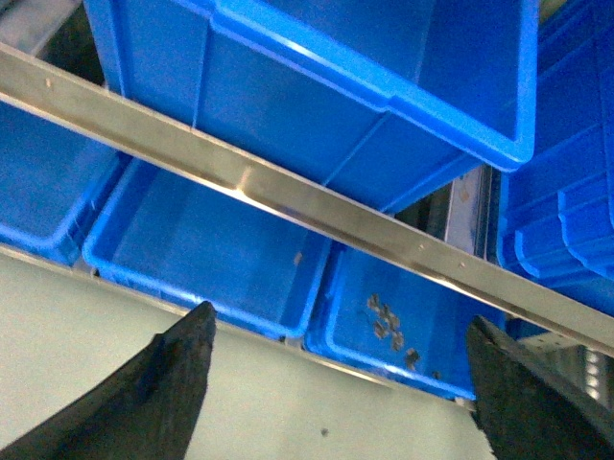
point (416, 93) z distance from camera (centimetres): 25.1
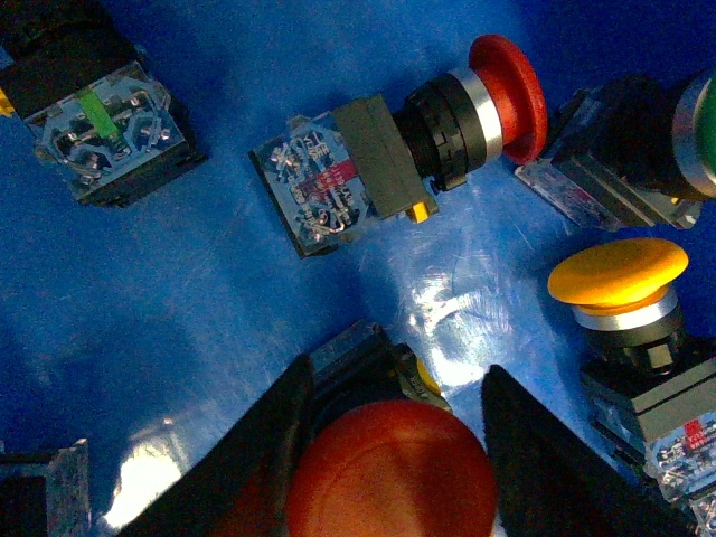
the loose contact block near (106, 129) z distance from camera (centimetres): 11.3
